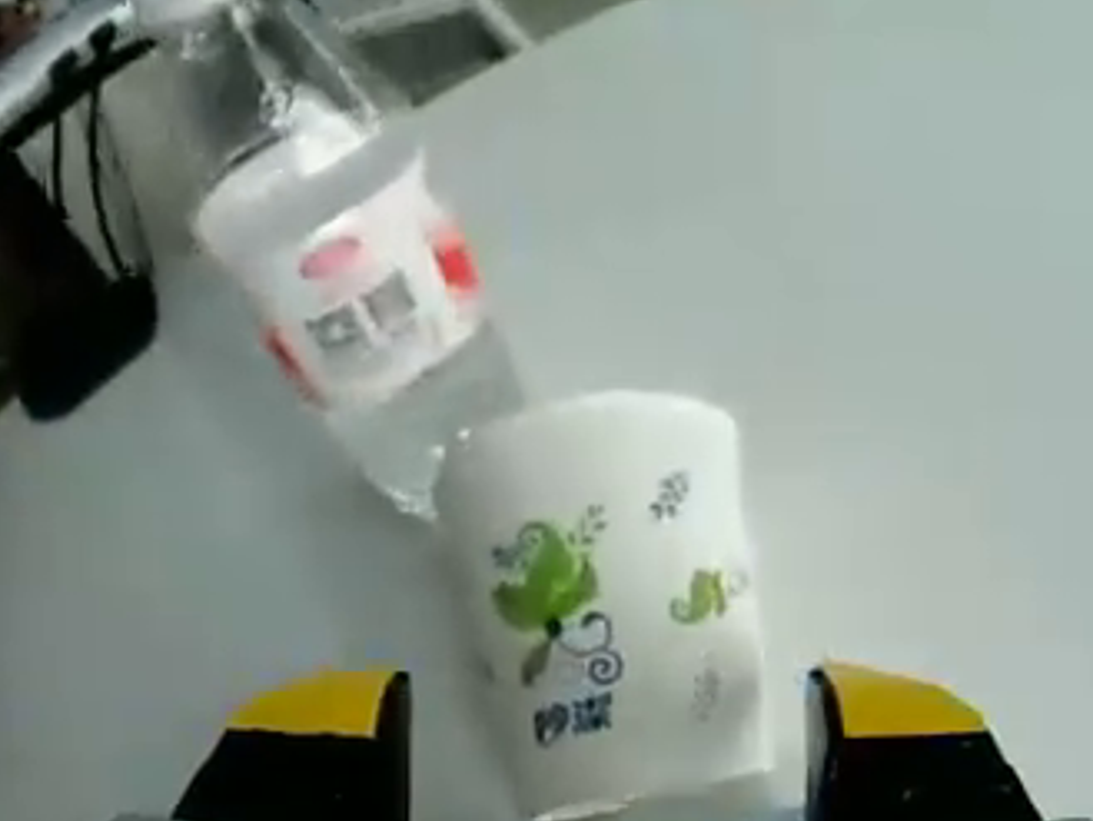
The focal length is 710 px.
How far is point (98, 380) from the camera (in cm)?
29.8
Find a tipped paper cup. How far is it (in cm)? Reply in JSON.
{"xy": [599, 593], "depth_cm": 12.3}
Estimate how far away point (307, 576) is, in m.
0.20
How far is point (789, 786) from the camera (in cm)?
13.8
